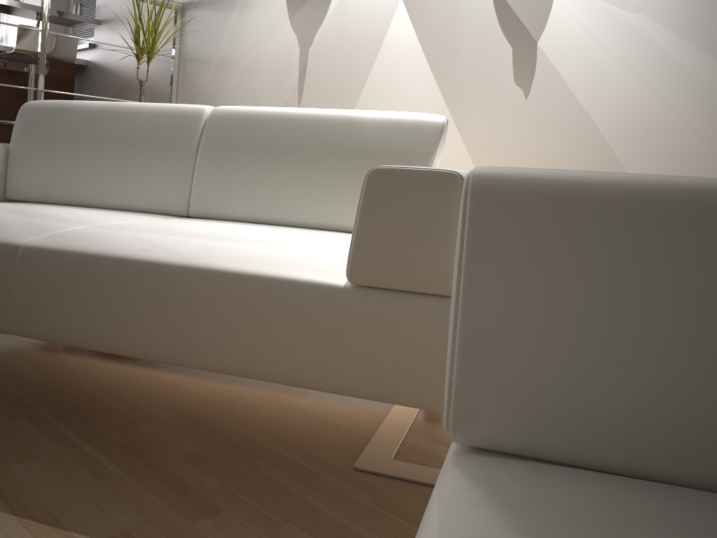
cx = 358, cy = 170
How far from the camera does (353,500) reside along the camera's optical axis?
1054 mm

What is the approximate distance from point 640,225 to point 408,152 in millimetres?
1239

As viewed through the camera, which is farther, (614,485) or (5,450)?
(5,450)

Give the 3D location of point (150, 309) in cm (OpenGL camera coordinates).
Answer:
(-38, -25, -113)

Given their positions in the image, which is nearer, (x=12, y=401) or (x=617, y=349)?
(x=617, y=349)

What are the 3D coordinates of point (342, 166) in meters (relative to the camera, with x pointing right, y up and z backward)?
(-0.04, 0.01, -1.69)

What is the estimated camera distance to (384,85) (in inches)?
102

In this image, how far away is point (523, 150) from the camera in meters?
2.16

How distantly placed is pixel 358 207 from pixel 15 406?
94 cm

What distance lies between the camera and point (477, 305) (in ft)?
1.43

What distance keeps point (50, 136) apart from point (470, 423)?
1.92 m

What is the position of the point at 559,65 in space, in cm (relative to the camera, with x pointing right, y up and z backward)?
(68, 36, -209)

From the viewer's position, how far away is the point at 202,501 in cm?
102

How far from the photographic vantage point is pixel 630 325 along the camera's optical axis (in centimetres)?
40

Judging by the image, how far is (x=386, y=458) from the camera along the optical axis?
47.4 inches

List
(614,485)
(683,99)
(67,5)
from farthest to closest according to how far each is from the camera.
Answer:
(67,5)
(683,99)
(614,485)

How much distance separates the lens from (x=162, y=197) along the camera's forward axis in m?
1.83

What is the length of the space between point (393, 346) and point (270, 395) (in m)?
0.64

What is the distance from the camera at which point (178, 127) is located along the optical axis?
1.88 metres

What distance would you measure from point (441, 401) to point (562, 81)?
140 cm

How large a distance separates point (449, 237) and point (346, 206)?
710 millimetres

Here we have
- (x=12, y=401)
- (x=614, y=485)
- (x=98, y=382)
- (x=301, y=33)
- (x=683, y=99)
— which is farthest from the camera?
(x=301, y=33)
